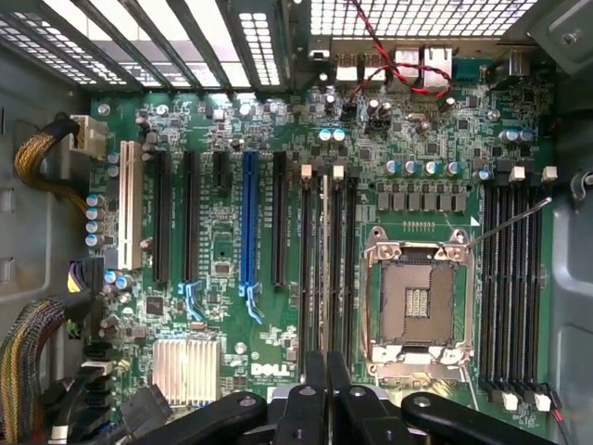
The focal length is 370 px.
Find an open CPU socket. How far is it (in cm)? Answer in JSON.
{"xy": [419, 301], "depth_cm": 25.1}
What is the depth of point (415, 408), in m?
0.092
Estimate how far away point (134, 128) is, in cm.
25.6
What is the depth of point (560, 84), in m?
0.245
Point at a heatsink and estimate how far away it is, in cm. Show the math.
Position in the image: (185, 366)
Endpoints: (186, 337), (186, 405)
Apparent span = 405 − 337 = 68 px
Real span ≈ 4.7 cm
Depth = focal length × real span ÷ apparent span = 370 × 4.7 ÷ 68 = 25.6 cm
